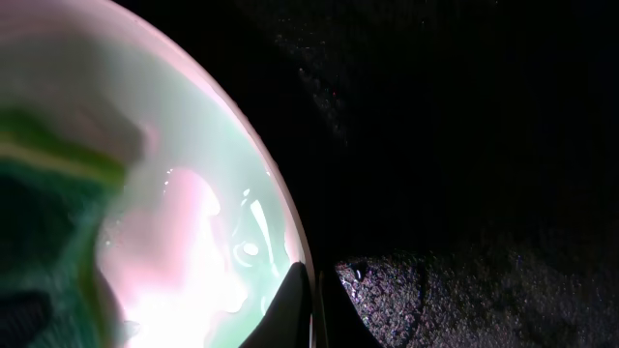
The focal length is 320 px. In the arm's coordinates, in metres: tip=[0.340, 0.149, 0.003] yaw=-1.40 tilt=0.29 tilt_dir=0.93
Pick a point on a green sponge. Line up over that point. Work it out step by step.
Green sponge: at (61, 179)
Spot straight below the gripper: (313, 267)
Gap right in the picture ≈ -0.097 m
Gap up in the picture ≈ 0.026 m
Picture right, in the arm's axes = (cos(yaw), sin(yaw)) = (cos(-1.40), sin(-1.40)) = (0.170, -0.985)
Picture up, in the arm's axes = (-sin(yaw), cos(yaw)) = (0.985, 0.170)
Move = gap right * picture right + gap up * picture up = -0.097 * (0.170, -0.985) + 0.026 * (0.985, 0.170) = (0.009, 0.100) m
Target = tip + move = (0.340, 0.149) + (0.009, 0.100) = (0.349, 0.249) m
Distance to move = sqrt(0.009^2 + 0.100^2) = 0.100 m
Lined up before moving (within 0.02 m)? 0.100 >= 0.02, so no
